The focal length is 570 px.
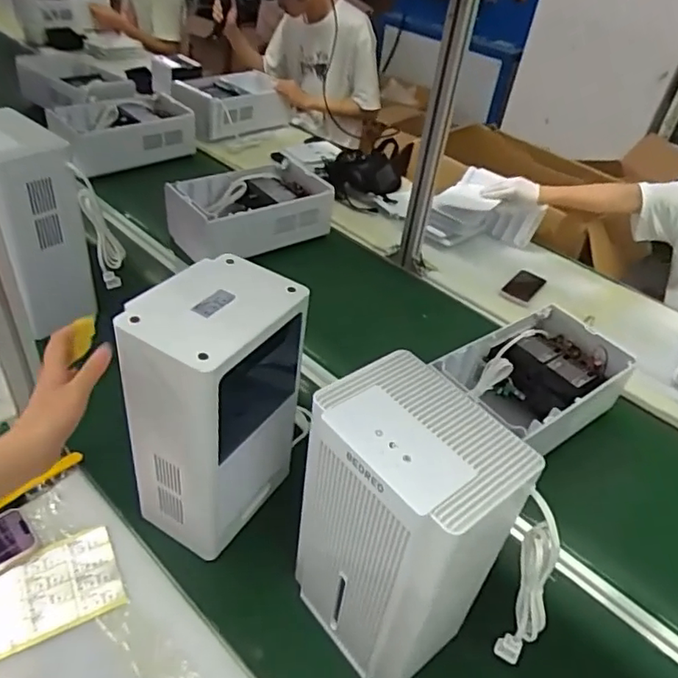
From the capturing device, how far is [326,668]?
894 millimetres

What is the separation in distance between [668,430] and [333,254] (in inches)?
34.66

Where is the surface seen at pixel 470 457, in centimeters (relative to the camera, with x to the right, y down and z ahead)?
(11.9, 10.7, 51.8)

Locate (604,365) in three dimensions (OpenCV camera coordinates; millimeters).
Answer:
(481, 49, 1040)

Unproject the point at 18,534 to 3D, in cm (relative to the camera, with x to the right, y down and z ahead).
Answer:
(-42.2, 25.8, 75.5)

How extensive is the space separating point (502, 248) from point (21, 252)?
1.124 meters

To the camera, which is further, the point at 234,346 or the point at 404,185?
the point at 404,185

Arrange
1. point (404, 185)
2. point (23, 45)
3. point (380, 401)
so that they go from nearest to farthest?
point (380, 401) < point (404, 185) < point (23, 45)

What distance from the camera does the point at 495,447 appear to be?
20.91 inches

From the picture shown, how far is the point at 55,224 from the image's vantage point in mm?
982

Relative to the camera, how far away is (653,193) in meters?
1.411

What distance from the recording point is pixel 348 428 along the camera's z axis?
1.755ft

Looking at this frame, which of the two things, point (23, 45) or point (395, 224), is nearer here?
point (395, 224)

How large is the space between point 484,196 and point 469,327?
0.349m

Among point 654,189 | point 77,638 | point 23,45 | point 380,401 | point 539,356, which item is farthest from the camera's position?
point 23,45

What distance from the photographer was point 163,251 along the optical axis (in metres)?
1.346

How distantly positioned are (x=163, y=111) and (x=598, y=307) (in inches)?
53.57

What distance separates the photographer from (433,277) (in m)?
1.377

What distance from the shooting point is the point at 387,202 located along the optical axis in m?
1.634

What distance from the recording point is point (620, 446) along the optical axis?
3.636ft

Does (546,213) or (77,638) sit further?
(546,213)

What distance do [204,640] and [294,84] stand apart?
1.815m

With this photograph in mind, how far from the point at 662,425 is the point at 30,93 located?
191.4cm
